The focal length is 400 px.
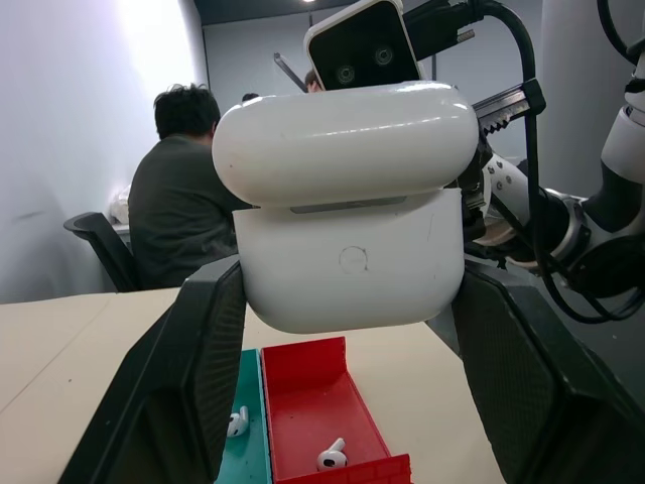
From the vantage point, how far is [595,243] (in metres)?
0.292

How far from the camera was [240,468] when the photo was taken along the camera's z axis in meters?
0.286

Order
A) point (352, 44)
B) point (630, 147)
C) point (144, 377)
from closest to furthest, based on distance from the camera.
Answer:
point (144, 377), point (352, 44), point (630, 147)

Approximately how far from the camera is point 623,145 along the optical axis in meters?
0.276

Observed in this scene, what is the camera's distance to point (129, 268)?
1034 mm

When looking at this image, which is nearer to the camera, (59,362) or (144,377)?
(144,377)

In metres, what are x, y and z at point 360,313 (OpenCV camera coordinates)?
(0.009, 0.015, 0.088)

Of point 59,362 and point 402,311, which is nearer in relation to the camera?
point 402,311

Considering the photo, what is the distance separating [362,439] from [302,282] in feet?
0.886

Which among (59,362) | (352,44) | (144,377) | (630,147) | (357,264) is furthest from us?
(59,362)

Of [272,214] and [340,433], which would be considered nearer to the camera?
[272,214]

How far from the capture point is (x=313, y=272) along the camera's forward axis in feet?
0.283

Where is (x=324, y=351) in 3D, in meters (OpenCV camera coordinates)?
(0.004, 0.101, 0.385)

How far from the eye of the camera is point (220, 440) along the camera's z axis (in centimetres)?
7.3

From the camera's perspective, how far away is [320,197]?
8.1 cm

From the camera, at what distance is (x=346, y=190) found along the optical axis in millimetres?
79

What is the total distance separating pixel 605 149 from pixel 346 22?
240 millimetres

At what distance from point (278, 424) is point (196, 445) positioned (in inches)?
11.64

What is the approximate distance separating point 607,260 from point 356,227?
28.7 cm

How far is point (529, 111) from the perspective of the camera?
0.150m

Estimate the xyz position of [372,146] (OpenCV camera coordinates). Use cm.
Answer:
(1.0, -1.8, 7.4)

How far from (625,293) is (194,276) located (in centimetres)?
35.4
